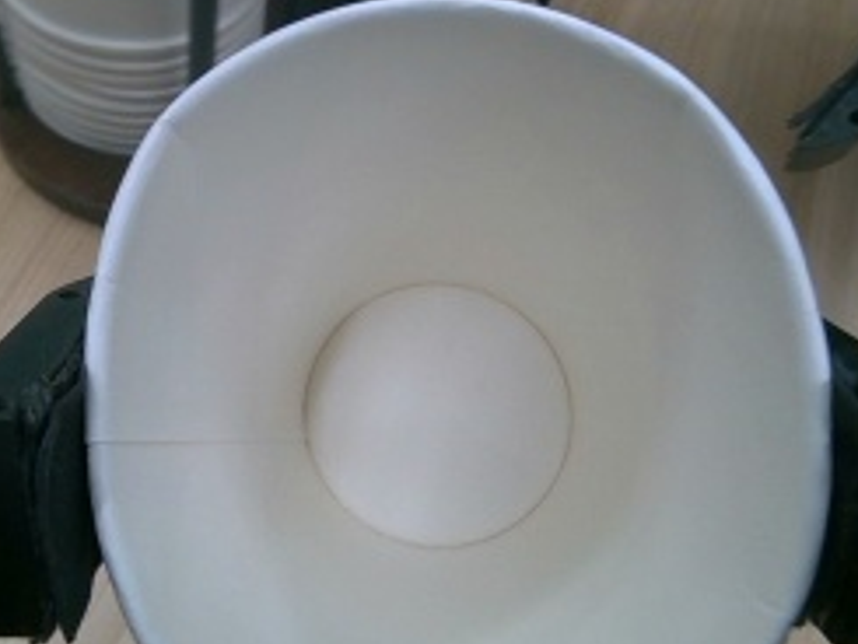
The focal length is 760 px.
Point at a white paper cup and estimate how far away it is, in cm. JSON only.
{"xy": [443, 414], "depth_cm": 11.7}
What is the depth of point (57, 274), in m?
0.223
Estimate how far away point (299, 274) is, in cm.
10.1
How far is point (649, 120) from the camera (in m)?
0.078
